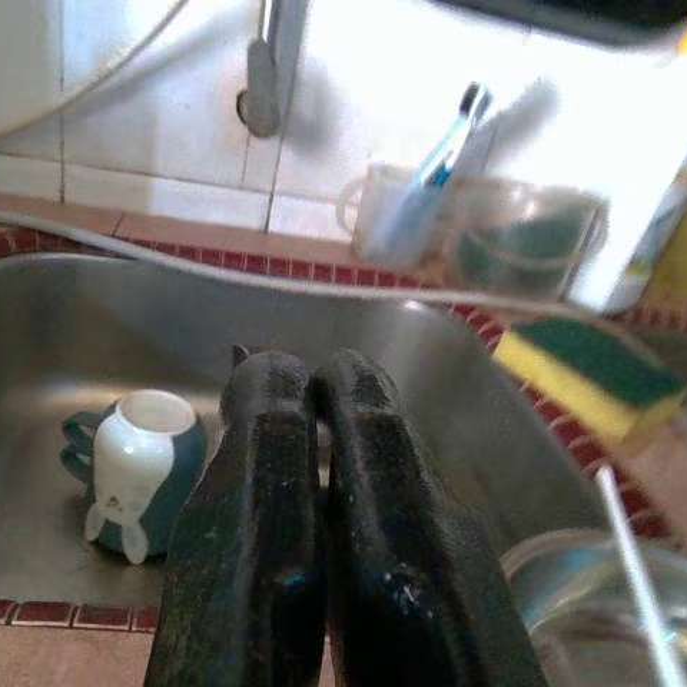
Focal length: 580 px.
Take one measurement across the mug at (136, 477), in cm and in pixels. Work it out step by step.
Real size ≈ 9.0 cm
Edges: (86, 493), (205, 455)
Size in pixels = √((205 - 86)² + (493 - 455)²) = 125 px
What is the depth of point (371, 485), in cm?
6.5
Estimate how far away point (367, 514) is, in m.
0.06
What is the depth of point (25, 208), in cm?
49.2
